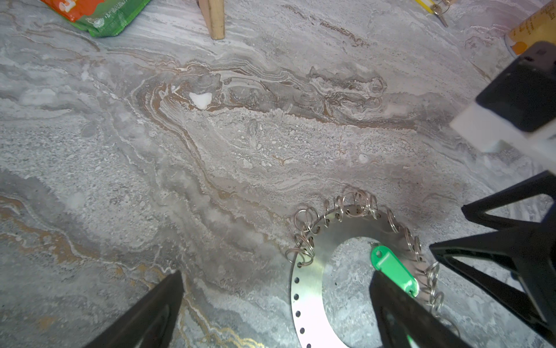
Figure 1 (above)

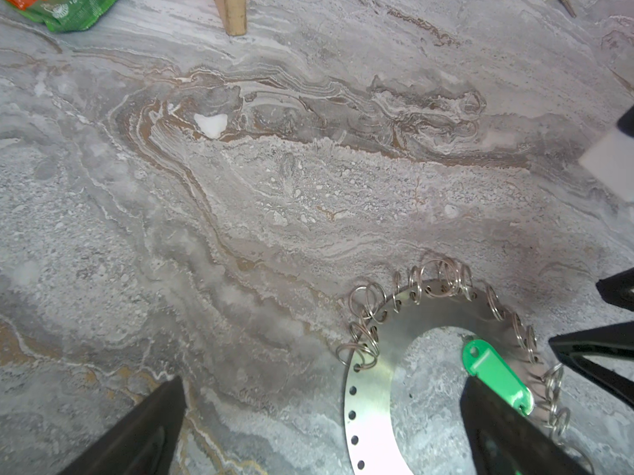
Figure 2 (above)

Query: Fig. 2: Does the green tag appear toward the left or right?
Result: Right
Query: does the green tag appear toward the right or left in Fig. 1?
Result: Right
